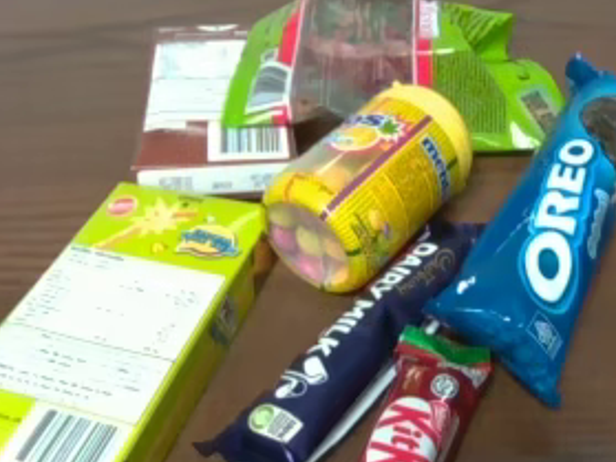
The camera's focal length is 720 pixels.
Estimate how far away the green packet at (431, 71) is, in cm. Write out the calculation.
Actual size ≈ 16.8 cm
Edges: (242, 53), (552, 83)
Size in pixels = sqrt((552 - 242)^2 + (83 - 53)^2) = 311 px
Distance from the camera = focal length * actual size / size in pixels = 720 * 16.8 / 311 = 38.9 cm
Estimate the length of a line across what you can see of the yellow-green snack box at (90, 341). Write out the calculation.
Actual size ≈ 8.0 cm
Edges: (21, 301), (195, 402)
Size in pixels = sqrt((195 - 21)^2 + (402 - 301)^2) = 201 px
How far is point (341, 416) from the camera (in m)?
0.25
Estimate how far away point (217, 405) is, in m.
0.28
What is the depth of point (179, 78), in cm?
37.6
